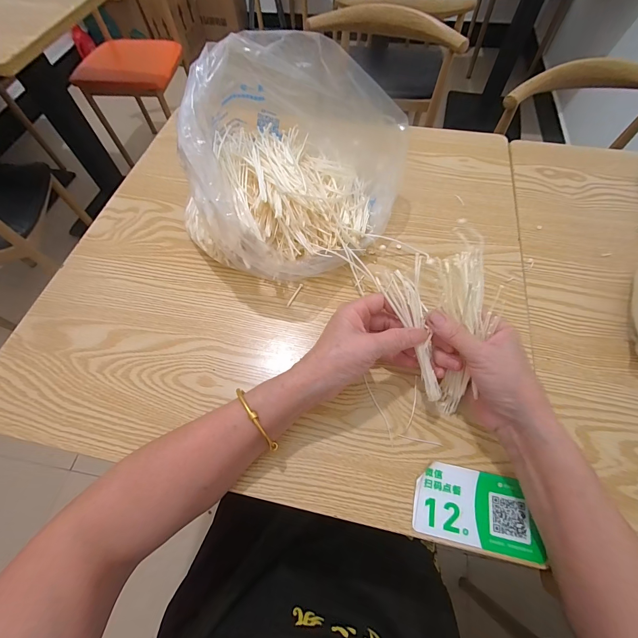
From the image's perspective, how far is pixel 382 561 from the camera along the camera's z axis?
0.433 meters

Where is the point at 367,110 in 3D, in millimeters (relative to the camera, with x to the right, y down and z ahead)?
(63, -266, 400)

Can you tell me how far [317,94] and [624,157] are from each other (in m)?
0.484

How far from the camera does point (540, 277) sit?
389 mm

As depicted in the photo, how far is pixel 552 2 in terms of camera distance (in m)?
1.707

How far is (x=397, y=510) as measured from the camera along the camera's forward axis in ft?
0.917

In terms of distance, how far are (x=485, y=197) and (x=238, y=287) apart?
375mm

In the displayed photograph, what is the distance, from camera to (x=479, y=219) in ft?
1.436

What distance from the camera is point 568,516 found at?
0.229 m

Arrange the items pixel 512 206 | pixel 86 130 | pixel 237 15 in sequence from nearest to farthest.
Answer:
pixel 512 206, pixel 86 130, pixel 237 15

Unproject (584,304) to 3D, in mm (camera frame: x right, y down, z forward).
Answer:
(315, -17, 372)

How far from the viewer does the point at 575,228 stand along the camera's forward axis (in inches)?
16.93

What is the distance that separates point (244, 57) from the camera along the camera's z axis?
1.102 ft

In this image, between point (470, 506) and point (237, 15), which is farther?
point (237, 15)

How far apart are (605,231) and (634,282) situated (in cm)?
10.0

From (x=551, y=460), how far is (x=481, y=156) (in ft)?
1.503

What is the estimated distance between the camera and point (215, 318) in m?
0.379

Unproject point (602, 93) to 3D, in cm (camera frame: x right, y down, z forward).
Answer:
(121.0, -96.2, 133.9)

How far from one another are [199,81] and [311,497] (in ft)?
1.328

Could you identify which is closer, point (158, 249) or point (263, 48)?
point (263, 48)

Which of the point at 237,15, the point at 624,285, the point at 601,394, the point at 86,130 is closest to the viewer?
the point at 601,394

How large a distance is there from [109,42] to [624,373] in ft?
6.690

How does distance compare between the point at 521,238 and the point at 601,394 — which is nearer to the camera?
the point at 601,394
